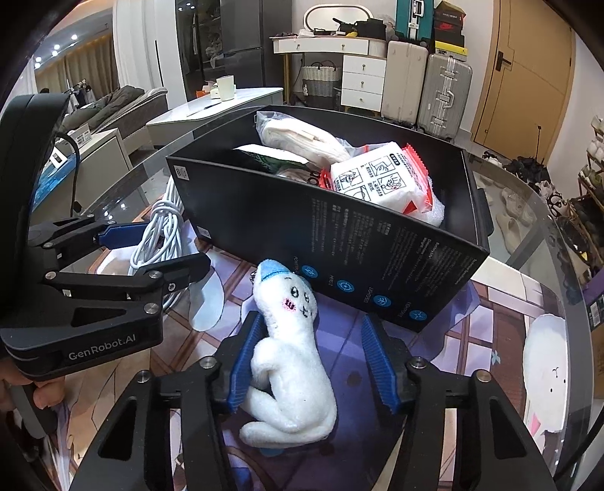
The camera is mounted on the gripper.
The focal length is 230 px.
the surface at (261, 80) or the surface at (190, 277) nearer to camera The surface at (190, 277)
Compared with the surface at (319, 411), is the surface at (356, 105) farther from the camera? Yep
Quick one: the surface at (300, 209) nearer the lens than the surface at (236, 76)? Yep
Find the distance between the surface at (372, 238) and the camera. 9.2 centimeters
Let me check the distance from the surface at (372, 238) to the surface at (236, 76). 253.8 centimeters
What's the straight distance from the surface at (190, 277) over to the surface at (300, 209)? 8.7 centimeters
